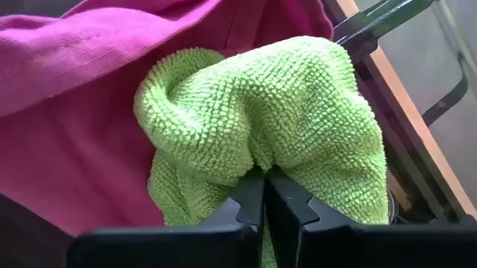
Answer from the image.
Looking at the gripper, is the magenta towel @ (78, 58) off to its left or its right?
Left.

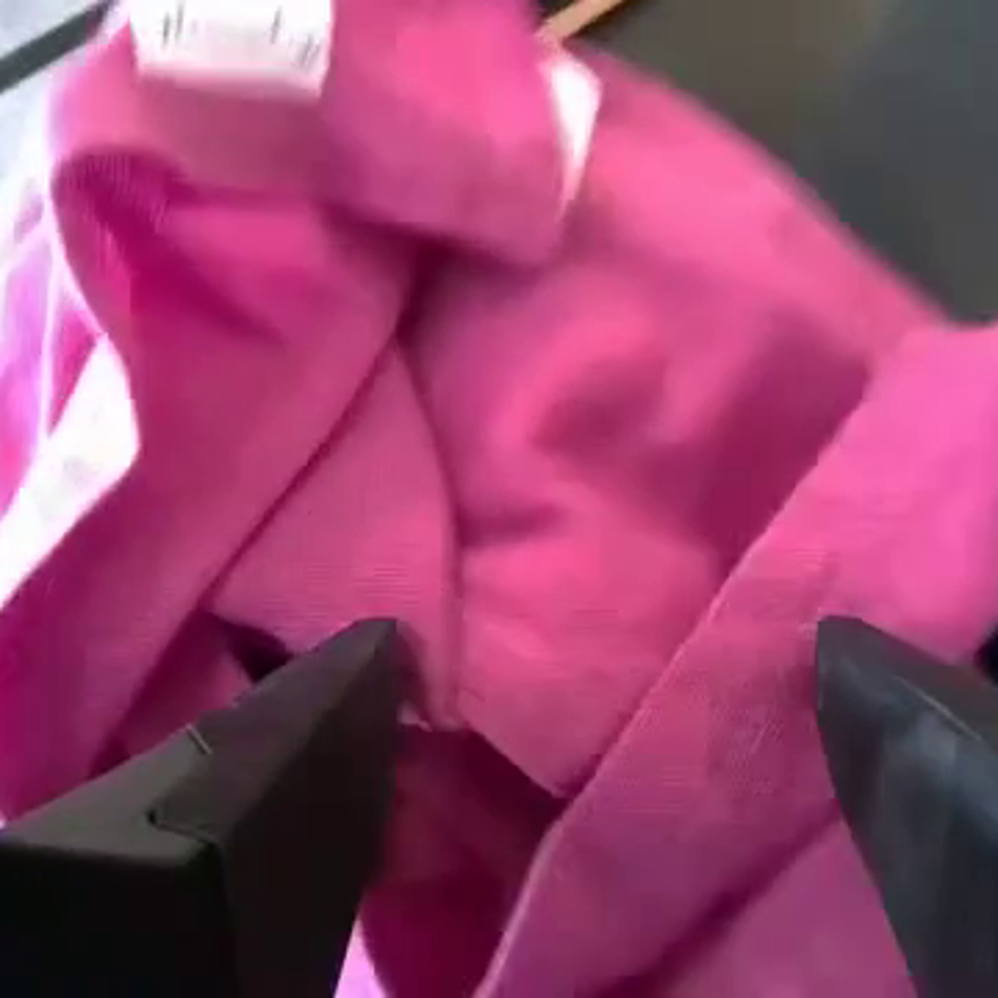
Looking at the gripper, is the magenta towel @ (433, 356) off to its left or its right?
Left.

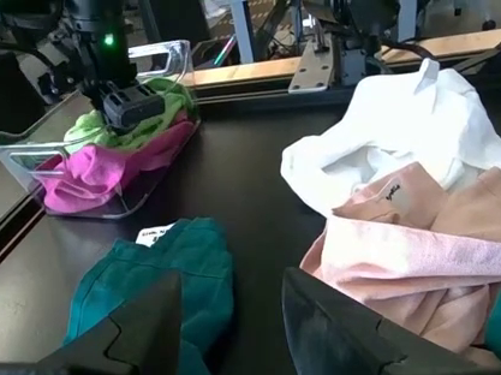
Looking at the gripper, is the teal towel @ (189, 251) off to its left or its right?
Left.

